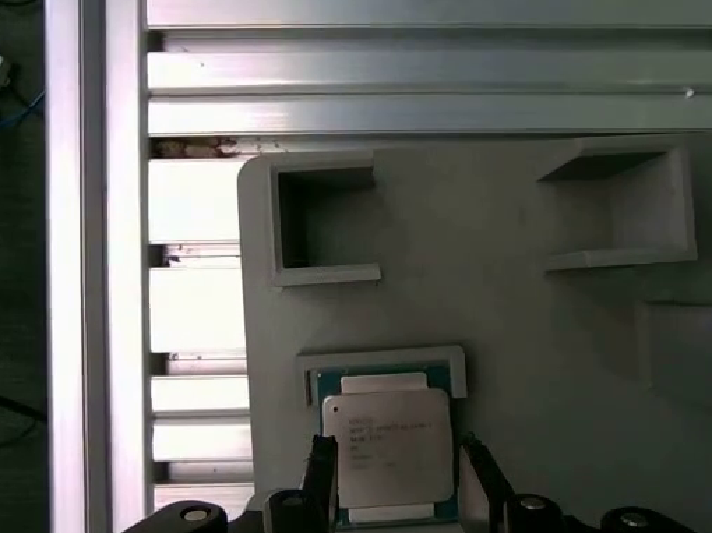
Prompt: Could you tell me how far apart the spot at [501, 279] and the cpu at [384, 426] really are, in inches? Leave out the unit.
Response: 2.6

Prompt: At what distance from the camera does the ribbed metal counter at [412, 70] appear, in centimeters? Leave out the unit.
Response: 20.8

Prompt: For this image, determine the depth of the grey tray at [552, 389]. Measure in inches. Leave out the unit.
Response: 7.8

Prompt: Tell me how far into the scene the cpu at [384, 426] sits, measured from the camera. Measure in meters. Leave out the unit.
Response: 0.182

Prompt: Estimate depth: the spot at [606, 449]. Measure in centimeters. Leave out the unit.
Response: 19.7

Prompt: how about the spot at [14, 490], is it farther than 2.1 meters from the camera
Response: Nope

